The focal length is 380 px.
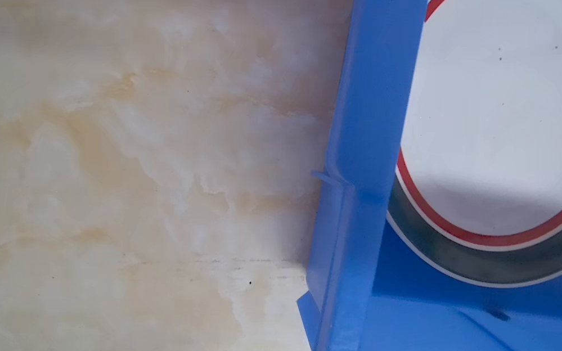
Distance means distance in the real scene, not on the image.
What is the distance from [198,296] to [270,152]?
85 millimetres

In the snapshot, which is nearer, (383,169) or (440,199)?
(383,169)

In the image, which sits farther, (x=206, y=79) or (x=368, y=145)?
(x=206, y=79)

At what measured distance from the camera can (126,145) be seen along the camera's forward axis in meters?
0.198

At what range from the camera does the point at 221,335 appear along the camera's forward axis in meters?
0.214

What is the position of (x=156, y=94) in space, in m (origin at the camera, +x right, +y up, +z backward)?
(-0.064, 0.039, -0.198)

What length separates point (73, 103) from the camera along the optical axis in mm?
193

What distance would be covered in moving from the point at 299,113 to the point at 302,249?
0.236 ft

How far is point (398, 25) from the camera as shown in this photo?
0.121 meters

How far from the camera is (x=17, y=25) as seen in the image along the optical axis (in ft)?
0.612

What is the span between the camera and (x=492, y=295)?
0.235m

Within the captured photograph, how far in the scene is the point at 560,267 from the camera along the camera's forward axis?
0.214 m

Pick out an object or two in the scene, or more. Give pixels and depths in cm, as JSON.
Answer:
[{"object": "bin", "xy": [374, 97], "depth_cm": 12.2}]

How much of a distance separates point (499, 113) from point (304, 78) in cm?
11.5

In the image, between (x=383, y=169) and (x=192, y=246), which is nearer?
(x=383, y=169)

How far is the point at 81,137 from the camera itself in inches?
7.67

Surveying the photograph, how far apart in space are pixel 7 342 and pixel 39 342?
0.015 metres

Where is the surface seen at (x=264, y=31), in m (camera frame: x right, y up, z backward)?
(-0.008, 0.071, -0.203)
